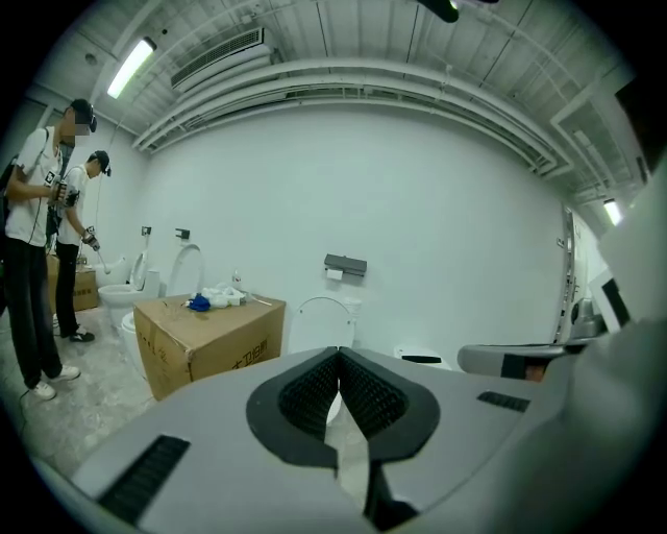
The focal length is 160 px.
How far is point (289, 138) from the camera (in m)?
1.185
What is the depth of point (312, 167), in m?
1.153
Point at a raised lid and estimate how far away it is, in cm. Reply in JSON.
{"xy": [321, 316], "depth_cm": 85.5}
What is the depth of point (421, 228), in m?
1.061
